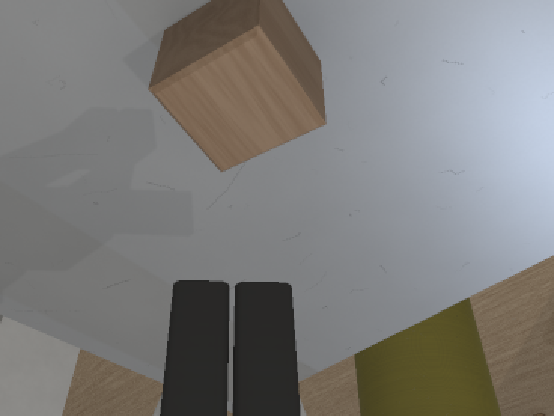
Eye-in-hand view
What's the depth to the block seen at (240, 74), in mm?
140 mm

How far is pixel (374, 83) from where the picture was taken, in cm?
18.1 cm

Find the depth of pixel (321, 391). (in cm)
228.5 cm

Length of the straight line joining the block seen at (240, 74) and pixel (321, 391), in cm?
227.5 cm

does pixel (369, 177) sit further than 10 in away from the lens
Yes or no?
no

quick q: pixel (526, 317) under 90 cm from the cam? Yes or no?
no

